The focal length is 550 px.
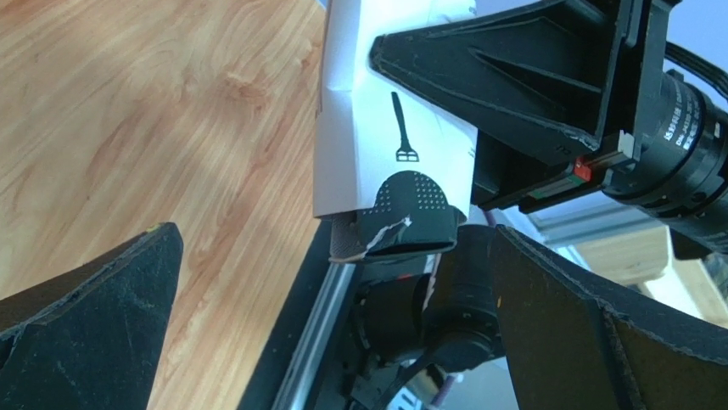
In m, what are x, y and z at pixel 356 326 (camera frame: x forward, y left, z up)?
(0.434, 0.006, -0.093)

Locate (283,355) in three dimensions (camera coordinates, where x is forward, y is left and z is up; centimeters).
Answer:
(39.8, 5.8, -10.7)

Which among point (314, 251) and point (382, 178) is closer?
point (382, 178)

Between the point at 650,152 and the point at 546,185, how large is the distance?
0.046m

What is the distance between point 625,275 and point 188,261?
100.5 cm

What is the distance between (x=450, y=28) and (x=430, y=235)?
0.072 meters

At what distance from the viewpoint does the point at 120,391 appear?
10.9 centimetres

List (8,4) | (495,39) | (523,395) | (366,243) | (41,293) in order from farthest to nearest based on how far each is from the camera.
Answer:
(8,4), (495,39), (366,243), (523,395), (41,293)

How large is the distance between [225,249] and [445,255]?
0.151 meters

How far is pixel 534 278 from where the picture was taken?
0.119m

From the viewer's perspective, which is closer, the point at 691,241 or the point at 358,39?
the point at 358,39

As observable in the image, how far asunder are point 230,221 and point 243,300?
0.184ft

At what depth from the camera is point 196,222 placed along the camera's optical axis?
0.366 m

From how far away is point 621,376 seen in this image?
8.5 centimetres

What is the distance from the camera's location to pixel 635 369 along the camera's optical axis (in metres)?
0.081

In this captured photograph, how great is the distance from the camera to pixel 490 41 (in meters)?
0.197

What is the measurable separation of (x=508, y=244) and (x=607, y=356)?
0.167ft

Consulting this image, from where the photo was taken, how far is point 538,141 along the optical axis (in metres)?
0.192

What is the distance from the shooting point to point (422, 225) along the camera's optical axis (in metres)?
0.179

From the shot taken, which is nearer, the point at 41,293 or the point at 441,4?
the point at 41,293

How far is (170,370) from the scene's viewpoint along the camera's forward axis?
1.075 feet

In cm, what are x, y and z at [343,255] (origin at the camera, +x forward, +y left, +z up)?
(18.4, 0.7, -1.7)

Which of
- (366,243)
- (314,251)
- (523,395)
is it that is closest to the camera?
(523,395)
